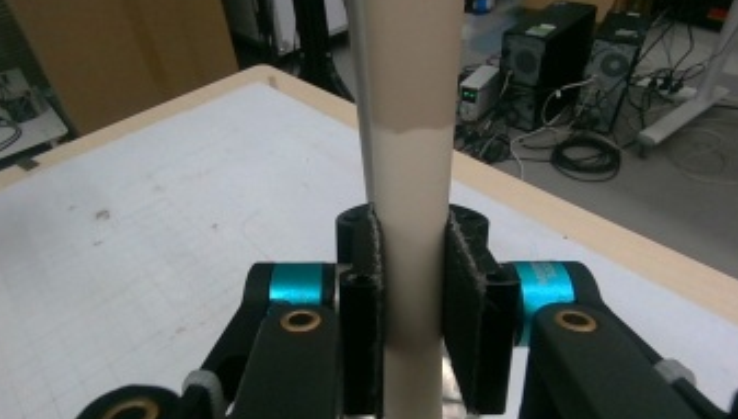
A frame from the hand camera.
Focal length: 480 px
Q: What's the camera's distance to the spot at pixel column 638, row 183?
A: That's 1554mm.
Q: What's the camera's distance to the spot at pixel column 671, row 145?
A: That's 1695mm.
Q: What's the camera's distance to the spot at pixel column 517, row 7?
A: That's 2817mm.
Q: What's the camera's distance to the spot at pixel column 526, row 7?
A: That's 2607mm.
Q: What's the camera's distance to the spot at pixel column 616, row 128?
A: That's 1804mm.
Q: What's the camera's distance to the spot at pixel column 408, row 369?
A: That's 104mm.
